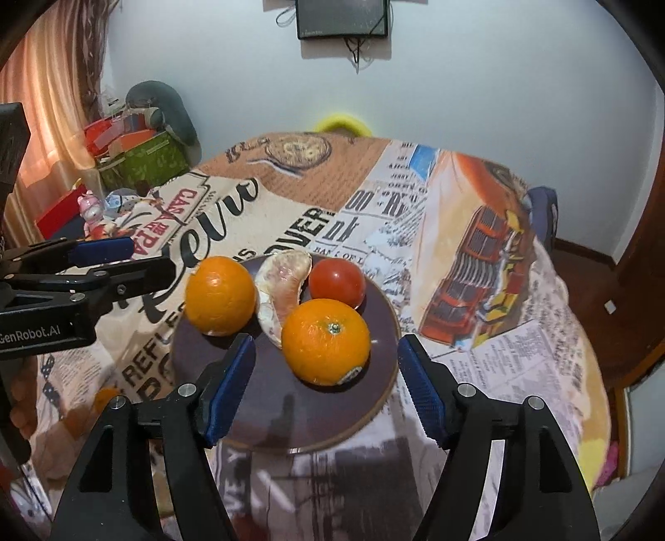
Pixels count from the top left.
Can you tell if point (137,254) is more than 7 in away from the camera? yes
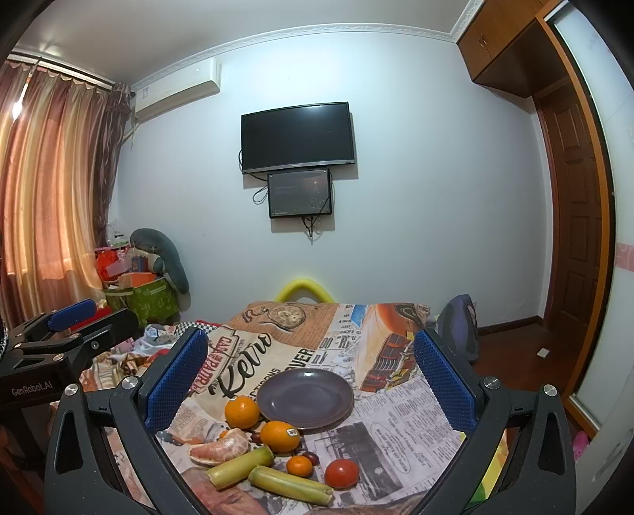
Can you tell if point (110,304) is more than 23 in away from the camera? yes
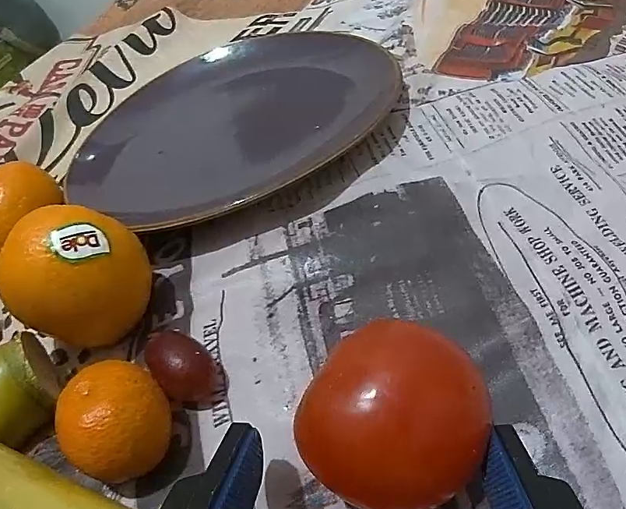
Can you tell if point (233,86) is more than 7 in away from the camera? yes
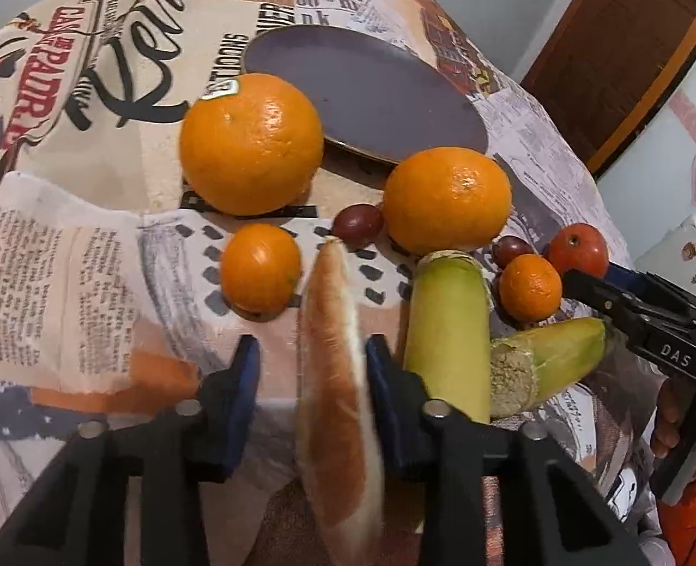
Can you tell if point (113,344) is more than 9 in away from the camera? no
